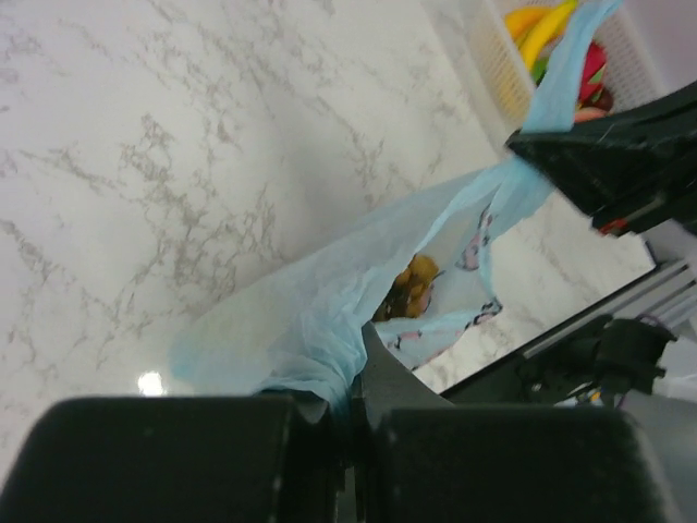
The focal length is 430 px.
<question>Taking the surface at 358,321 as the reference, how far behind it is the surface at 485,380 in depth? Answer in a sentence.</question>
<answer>Depth difference is 46.3 cm.</answer>
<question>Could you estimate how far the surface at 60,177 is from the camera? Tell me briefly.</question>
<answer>Estimated at 49.6 cm.</answer>
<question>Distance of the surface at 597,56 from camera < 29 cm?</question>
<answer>no</answer>
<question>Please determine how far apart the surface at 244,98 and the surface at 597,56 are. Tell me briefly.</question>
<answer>Just about 53.0 cm.</answer>
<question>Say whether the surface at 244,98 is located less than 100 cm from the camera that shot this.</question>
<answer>yes</answer>
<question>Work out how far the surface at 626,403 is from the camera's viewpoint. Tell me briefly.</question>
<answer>About 65.6 cm.</answer>
